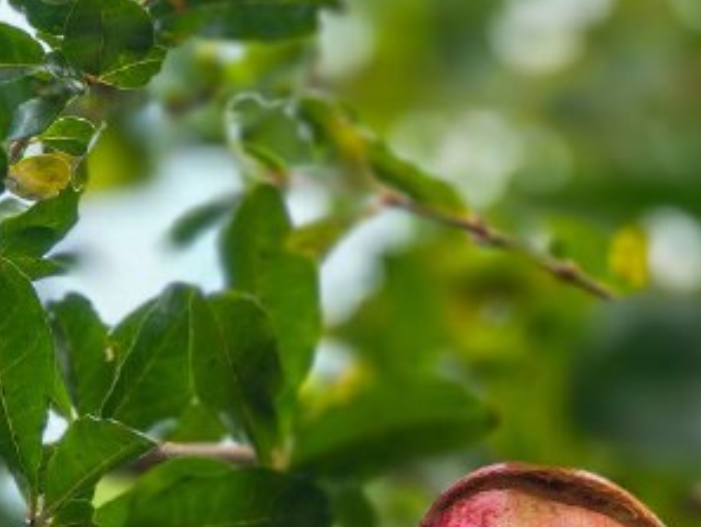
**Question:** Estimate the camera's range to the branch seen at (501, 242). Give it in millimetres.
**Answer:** 948 mm.

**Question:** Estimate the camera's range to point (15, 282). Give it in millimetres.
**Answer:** 734 mm.

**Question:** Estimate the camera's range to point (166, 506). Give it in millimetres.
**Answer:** 780 mm.

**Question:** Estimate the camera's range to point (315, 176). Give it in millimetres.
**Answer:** 960 mm.

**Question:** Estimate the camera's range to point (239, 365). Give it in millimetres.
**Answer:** 796 mm.

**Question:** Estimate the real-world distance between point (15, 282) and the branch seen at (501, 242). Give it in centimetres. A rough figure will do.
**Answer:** 25 cm.

